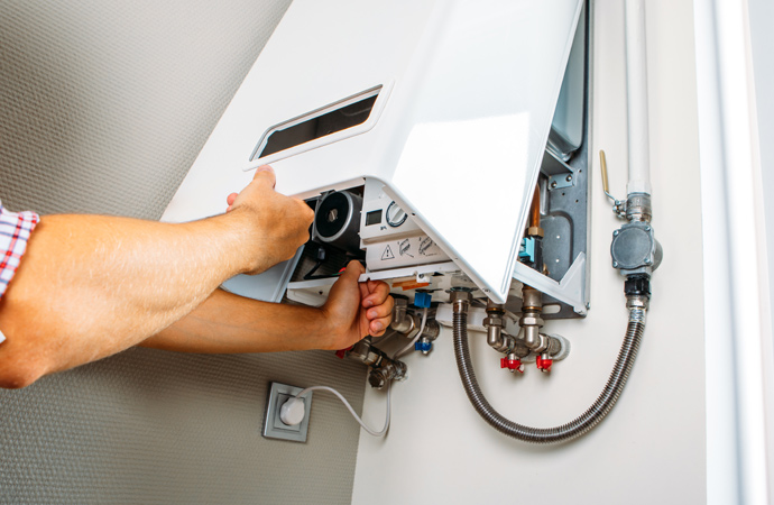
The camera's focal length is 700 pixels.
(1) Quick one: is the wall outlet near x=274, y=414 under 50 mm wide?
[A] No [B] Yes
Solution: A
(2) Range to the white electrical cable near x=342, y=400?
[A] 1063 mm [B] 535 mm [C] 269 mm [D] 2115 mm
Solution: A
